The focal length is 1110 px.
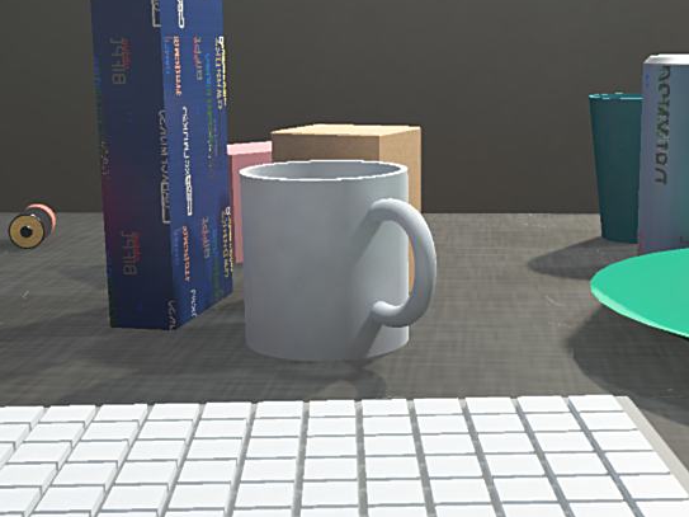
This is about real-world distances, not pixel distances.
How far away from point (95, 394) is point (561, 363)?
8.19 inches

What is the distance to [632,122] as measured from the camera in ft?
2.510

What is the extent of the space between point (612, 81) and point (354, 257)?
0.693m

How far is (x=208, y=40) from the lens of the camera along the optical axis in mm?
609

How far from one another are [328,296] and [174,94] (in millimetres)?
139

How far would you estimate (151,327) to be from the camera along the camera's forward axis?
0.578m

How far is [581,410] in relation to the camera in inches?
15.37

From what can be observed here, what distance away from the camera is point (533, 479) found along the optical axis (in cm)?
33.1

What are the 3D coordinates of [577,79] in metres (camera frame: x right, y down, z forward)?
(0.238, -0.183, 1.126)

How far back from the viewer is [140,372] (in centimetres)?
50.4

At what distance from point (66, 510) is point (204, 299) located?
30.3 centimetres

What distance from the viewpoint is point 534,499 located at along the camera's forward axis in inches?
12.45

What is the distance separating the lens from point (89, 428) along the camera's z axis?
382 mm

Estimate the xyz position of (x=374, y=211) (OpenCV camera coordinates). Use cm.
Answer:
(1.4, -2.1, 50.6)

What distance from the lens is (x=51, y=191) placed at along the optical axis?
4.002 feet

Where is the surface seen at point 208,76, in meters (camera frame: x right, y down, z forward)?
(-0.075, -0.100, 0.610)
